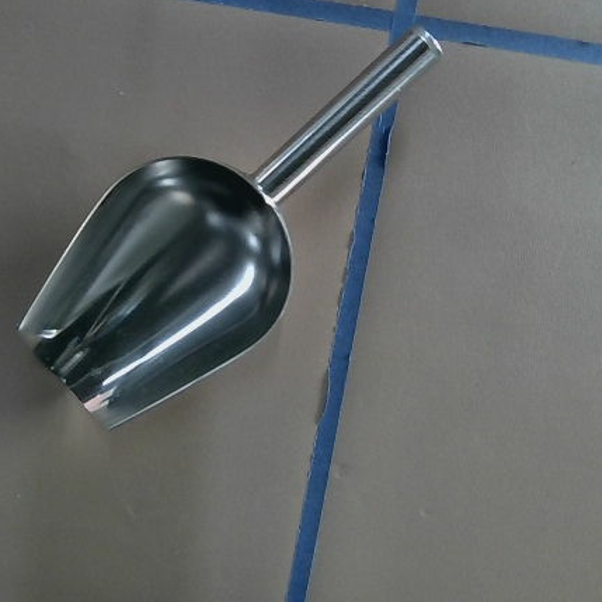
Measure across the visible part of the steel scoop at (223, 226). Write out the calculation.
Physical span ≈ 23.4 cm
Endpoints: (65, 380), (424, 31)
Apparent span = √((424 − 65)² + (380 − 31)²) = 501 px
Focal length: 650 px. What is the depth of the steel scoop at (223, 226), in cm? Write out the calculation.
Depth = focal length × physical span / apparent span = 650 × 23.4 / 501 = 30.4 cm
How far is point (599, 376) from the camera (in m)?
0.327
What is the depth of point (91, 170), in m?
0.333
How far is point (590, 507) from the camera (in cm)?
33.1
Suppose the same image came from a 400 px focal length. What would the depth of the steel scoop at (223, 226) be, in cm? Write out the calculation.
Depth = focal length × physical span / apparent span = 400 × 23.4 / 501 = 18.7 cm
